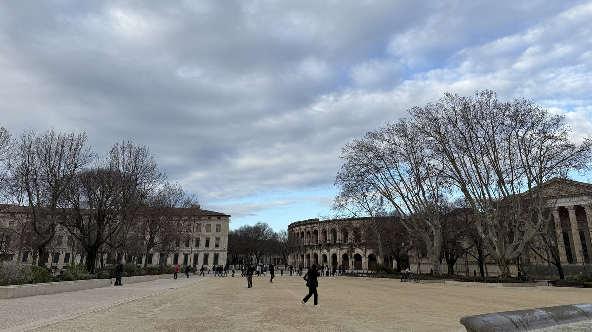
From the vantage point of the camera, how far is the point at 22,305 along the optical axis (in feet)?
36.5

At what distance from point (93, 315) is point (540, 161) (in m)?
30.5

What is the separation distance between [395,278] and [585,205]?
26.8 m

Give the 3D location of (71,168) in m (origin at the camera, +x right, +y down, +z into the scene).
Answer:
(-16.11, 0.18, 24.55)

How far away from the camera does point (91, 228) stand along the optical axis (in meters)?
29.4

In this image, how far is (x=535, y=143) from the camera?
86.4 ft

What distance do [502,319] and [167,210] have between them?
38213 millimetres

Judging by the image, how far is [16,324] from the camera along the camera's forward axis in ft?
25.4

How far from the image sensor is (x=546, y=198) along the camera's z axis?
3216 cm

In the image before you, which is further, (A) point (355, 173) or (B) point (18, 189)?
(A) point (355, 173)

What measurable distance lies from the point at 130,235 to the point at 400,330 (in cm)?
4951

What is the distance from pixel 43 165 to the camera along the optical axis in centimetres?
2389

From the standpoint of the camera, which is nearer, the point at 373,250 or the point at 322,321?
the point at 322,321

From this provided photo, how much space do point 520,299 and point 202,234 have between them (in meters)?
71.9

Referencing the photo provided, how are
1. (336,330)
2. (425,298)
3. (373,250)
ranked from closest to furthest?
(336,330) < (425,298) < (373,250)

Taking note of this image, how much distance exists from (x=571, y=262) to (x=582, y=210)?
768 cm

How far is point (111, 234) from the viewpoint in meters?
26.5

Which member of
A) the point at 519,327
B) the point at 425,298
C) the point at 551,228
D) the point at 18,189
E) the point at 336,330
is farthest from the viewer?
the point at 551,228

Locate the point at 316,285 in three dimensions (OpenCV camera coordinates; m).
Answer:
(0.70, 4.03, 11.50)

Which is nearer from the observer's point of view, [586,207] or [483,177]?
[483,177]

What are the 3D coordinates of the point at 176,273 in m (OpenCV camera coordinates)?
(-11.98, 10.72, 34.28)

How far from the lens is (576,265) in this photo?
134 feet

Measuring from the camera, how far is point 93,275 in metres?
23.0
